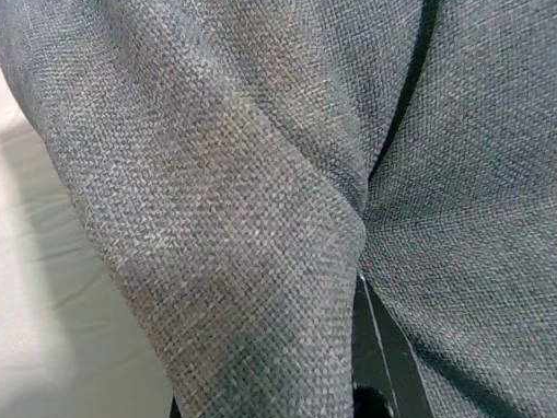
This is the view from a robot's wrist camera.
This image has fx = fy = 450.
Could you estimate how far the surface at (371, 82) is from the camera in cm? 8.1
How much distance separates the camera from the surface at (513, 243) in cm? 9.1
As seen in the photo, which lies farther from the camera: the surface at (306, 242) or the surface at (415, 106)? surface at (415, 106)
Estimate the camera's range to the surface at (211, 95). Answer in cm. 6.8
